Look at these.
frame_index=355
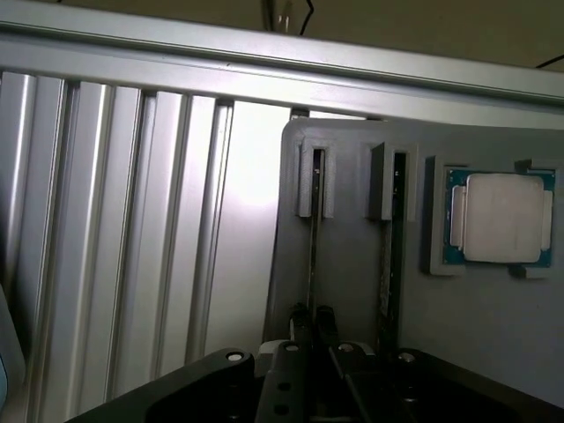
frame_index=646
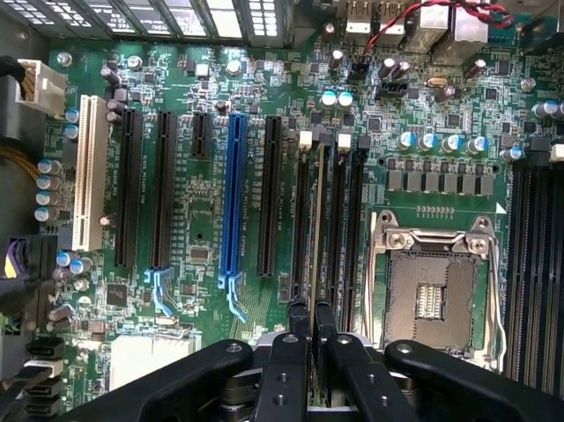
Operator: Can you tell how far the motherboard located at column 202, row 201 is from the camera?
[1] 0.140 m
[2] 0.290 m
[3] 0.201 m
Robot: 3
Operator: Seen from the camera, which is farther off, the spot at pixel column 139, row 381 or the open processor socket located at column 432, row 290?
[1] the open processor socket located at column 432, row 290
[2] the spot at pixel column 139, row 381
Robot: 1
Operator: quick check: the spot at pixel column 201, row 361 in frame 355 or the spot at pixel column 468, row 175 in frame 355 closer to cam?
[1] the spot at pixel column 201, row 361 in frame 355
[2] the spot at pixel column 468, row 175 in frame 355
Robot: 1
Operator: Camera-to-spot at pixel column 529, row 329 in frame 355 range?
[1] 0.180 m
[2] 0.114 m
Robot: 1
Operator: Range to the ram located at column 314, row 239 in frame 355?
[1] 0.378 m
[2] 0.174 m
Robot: 2
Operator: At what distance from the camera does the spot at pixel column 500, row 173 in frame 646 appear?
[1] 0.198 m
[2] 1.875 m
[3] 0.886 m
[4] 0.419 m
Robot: 1
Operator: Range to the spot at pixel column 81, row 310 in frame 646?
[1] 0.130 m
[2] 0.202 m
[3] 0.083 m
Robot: 2
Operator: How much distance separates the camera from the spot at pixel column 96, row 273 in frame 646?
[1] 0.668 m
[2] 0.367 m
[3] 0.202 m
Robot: 3
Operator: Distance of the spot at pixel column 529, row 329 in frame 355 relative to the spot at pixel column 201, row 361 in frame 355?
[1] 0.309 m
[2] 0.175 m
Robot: 2
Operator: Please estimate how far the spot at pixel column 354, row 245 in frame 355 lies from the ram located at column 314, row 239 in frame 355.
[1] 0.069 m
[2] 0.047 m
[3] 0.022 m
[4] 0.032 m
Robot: 3
